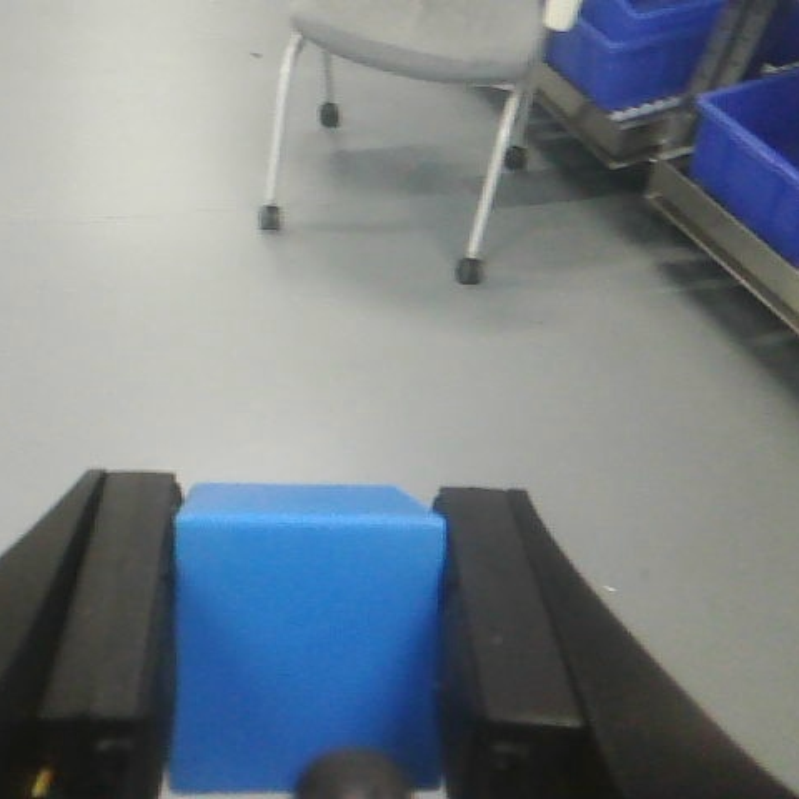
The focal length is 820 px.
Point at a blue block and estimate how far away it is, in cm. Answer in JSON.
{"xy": [307, 633], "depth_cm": 11.0}
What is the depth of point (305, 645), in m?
0.11
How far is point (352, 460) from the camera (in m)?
1.37
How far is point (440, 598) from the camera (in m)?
0.11
